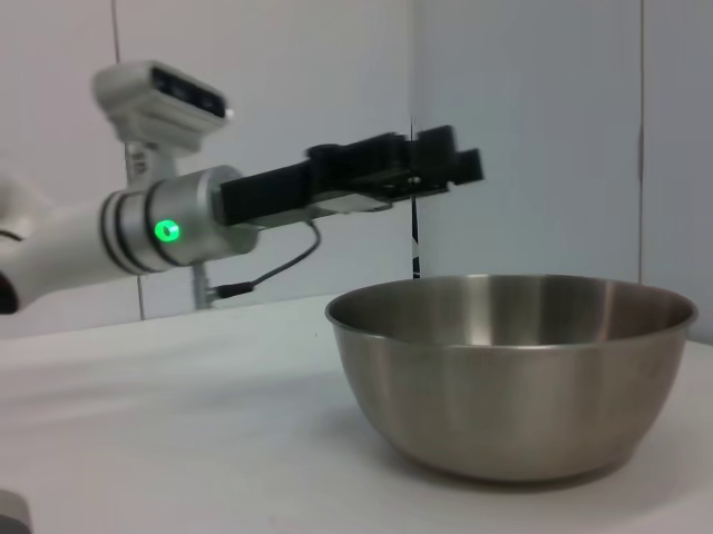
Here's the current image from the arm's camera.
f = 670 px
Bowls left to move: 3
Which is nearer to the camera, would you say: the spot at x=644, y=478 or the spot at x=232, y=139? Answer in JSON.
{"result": "spot at x=644, y=478"}

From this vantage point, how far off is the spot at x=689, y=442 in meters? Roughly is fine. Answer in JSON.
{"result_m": 0.42}

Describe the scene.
A white robot arm with a black gripper reaches in from the left over a white surface. A shiny metal bowl sits on the right. Pale panels stand behind them.

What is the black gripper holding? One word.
Nothing

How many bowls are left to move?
There are 3 bowls left to move.

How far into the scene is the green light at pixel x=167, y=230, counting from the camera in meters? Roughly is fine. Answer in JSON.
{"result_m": 0.45}

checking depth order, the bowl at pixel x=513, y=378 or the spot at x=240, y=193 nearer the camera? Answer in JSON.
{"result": "bowl at pixel x=513, y=378"}

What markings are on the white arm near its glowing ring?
Dark bands around it

